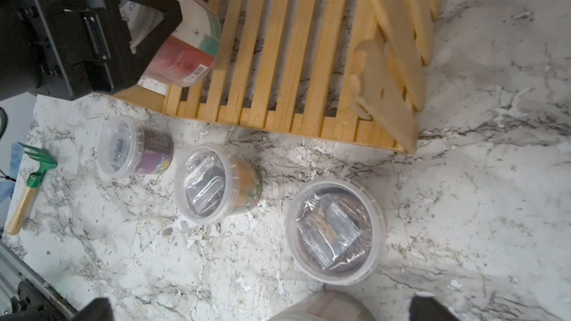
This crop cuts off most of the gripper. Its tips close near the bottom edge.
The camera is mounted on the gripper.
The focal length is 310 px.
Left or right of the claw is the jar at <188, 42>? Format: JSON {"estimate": "left"}
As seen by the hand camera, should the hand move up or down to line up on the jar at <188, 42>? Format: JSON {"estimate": "up"}
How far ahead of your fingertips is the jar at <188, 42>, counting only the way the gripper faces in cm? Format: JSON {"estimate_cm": 21.2}
